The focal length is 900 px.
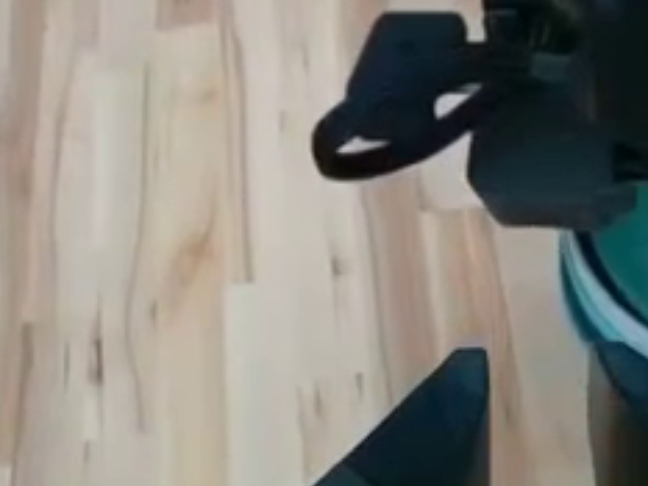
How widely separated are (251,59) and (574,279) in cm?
32.8

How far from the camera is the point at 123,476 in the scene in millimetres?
555

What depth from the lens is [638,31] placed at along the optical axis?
0.698 feet

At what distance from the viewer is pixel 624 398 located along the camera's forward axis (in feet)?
0.28

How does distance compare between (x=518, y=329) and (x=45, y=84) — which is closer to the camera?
(x=518, y=329)

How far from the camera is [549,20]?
0.29m

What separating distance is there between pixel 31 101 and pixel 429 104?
42.7cm

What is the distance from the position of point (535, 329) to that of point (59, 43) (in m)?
0.42

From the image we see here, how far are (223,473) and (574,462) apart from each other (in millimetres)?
204

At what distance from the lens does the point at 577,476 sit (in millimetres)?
496

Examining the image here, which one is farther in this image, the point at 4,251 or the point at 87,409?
the point at 4,251

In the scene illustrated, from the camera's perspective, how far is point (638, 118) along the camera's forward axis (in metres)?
0.23

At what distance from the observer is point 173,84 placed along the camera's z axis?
67.1cm

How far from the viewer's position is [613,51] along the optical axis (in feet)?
0.71

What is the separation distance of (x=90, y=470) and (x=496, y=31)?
38.0 centimetres

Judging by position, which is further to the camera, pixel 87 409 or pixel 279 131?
pixel 279 131

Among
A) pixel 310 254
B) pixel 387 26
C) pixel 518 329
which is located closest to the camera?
pixel 387 26

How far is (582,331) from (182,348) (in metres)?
0.25

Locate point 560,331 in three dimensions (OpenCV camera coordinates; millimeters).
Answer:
(144, 54, 533)

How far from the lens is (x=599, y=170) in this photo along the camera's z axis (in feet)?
0.93

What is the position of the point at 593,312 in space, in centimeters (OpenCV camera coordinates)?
(13.1, 3.4, 42.5)

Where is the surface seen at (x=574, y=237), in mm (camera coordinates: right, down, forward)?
(114, -3, 399)

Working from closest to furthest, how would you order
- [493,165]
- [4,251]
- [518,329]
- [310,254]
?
[493,165]
[518,329]
[310,254]
[4,251]
